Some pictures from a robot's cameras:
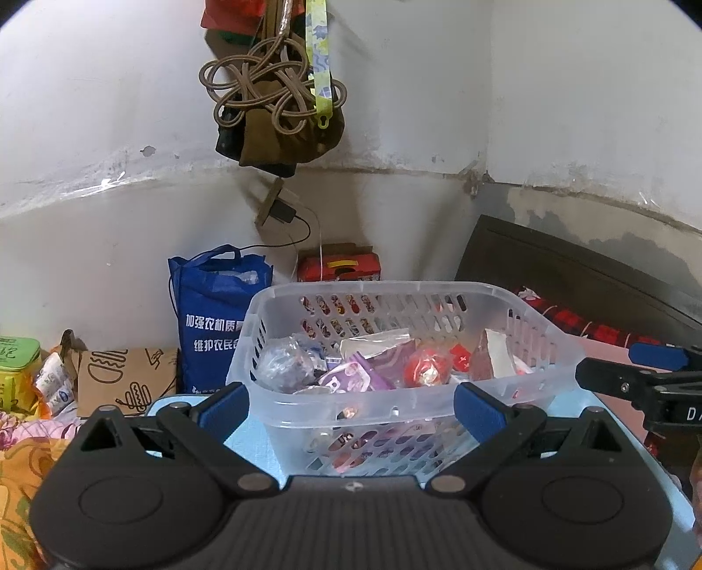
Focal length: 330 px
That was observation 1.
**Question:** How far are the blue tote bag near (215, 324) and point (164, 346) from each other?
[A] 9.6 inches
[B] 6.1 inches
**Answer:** A

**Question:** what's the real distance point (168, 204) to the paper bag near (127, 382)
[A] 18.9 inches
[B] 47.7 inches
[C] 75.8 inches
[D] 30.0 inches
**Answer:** A

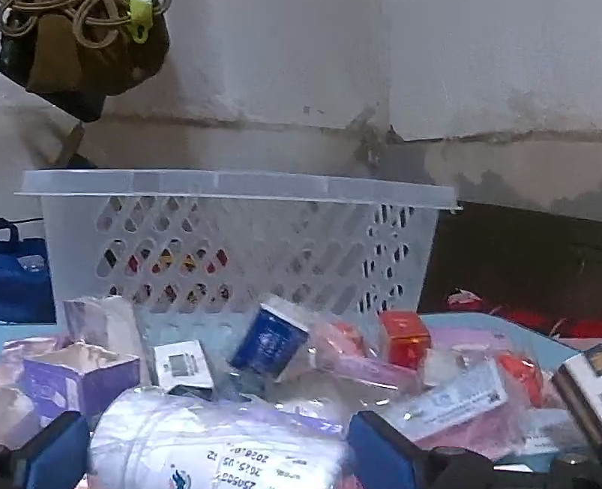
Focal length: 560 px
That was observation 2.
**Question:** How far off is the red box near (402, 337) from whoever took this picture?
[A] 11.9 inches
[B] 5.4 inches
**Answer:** A

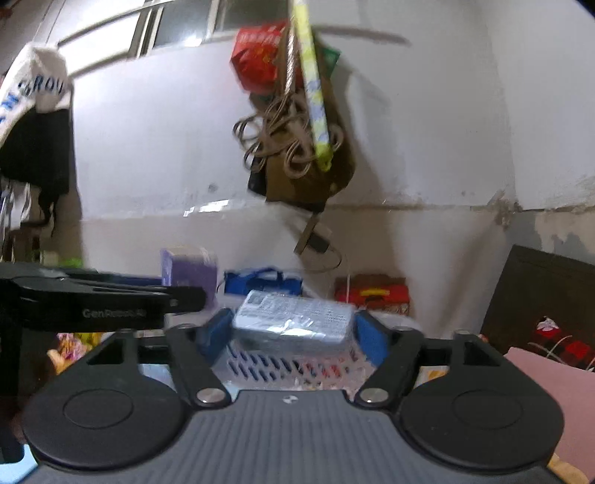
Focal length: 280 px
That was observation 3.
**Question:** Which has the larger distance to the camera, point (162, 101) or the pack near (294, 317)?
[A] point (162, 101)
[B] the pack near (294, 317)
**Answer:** A

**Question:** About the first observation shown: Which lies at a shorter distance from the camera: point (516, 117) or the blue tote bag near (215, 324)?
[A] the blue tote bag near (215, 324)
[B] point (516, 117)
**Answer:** A

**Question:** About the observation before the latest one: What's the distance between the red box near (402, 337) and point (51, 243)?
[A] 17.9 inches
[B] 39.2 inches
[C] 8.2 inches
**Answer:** C

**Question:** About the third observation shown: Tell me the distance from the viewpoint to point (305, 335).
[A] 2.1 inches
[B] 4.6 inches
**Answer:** B

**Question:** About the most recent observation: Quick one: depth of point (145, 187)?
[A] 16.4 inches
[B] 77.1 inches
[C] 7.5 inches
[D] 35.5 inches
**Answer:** D

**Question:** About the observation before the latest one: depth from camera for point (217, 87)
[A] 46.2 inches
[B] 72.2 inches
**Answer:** A

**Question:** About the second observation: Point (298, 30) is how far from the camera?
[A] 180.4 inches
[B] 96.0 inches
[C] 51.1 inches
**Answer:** C

